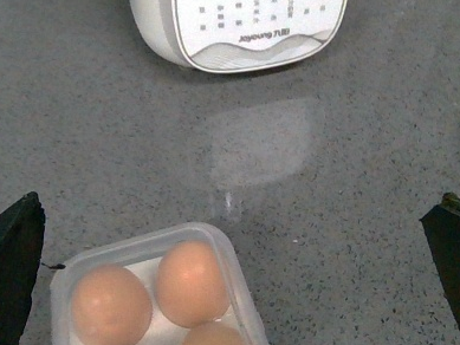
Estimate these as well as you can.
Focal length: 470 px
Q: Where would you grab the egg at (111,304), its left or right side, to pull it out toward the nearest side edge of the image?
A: left
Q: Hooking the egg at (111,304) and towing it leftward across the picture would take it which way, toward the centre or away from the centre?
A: away from the centre
